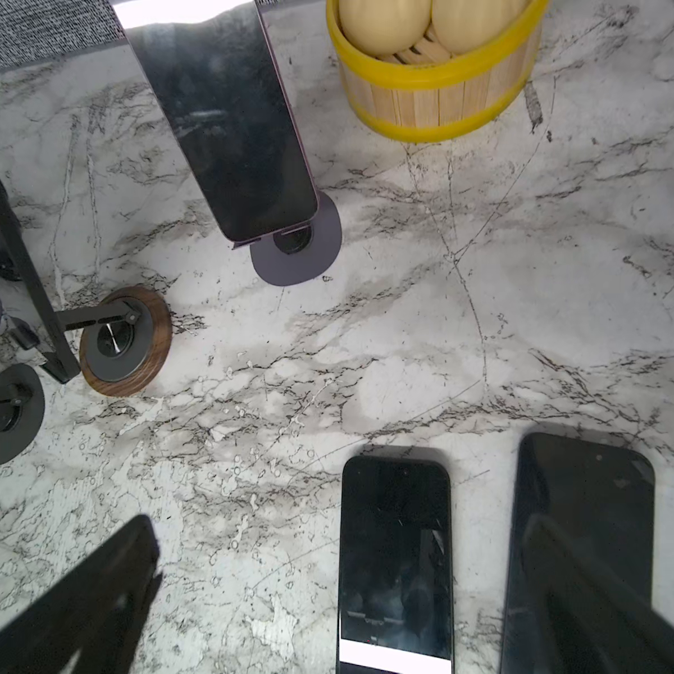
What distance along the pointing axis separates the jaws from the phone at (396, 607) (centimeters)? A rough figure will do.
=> That'd be 8 cm.
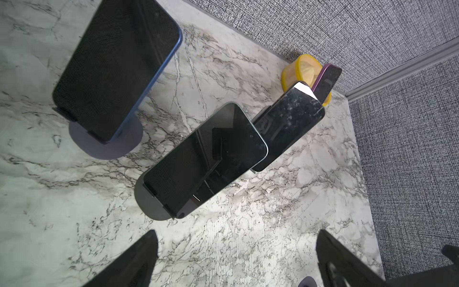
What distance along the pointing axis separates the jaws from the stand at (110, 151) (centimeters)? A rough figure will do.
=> That'd be 14 cm.
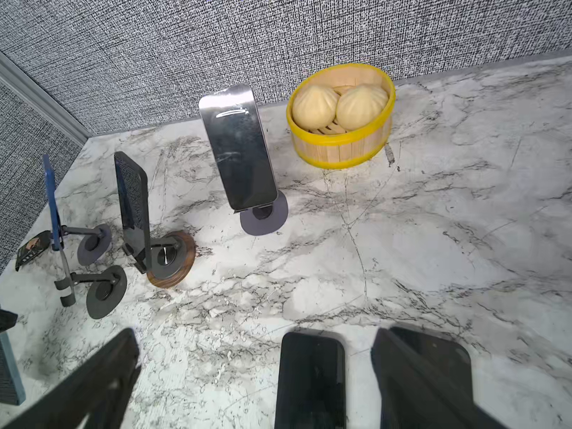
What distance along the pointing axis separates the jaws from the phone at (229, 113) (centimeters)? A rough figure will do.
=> That'd be 26 cm.
